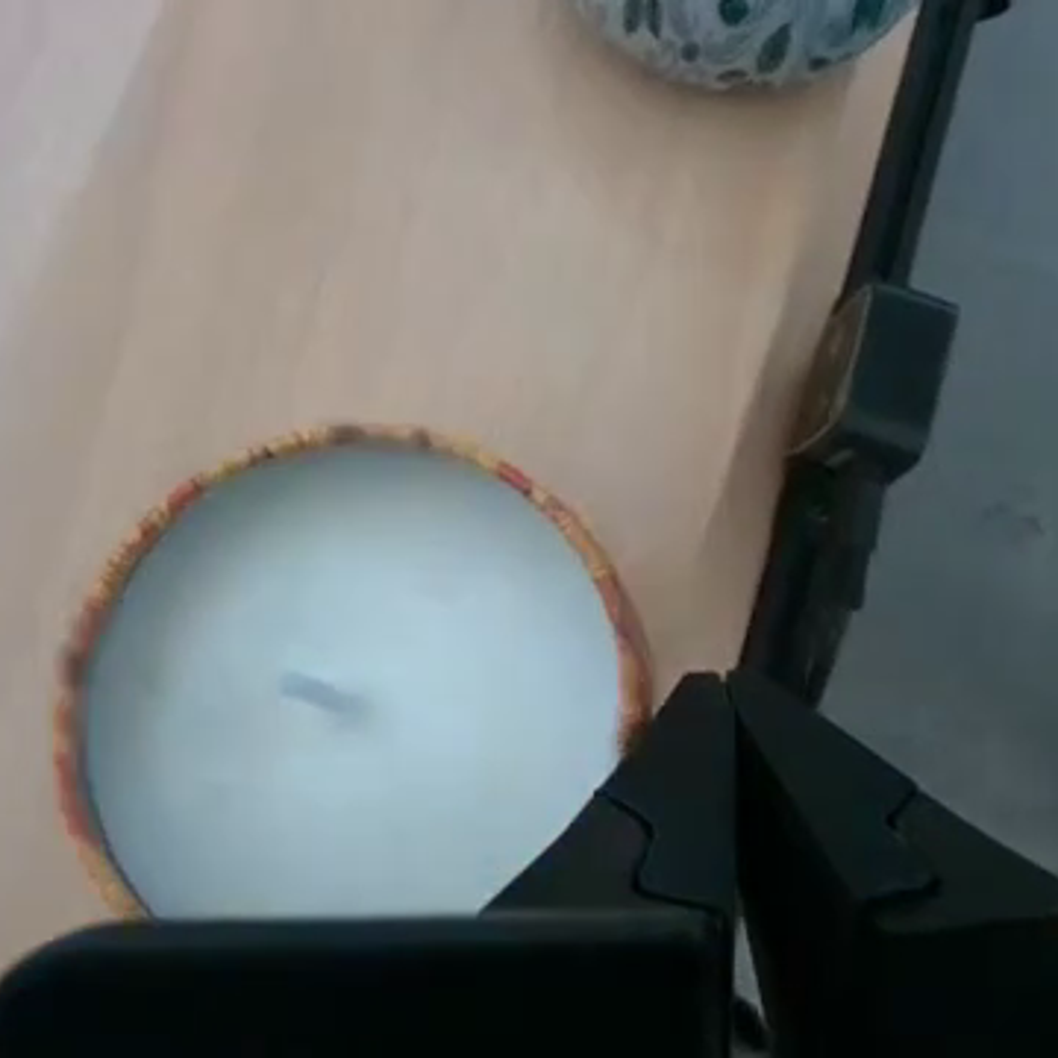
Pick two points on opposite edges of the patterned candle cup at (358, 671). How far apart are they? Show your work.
Physical span ~ 7.5 cm
Endpoints: (63, 671), (648, 671)
Span in the image = 648 - 63 = 585 px
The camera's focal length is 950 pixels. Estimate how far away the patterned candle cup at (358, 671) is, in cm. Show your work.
Distance from the camera = focal length * physical span / span in the image = 950 * 7.5 / 585 = 12.2 cm
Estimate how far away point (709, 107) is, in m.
0.148
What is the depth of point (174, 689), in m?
0.123
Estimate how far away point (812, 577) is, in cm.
27.1
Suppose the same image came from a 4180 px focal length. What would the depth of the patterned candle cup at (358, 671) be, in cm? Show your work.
Distance from the camera = focal length * physical span / span in the image = 4180 * 7.5 / 585 = 53.6 cm
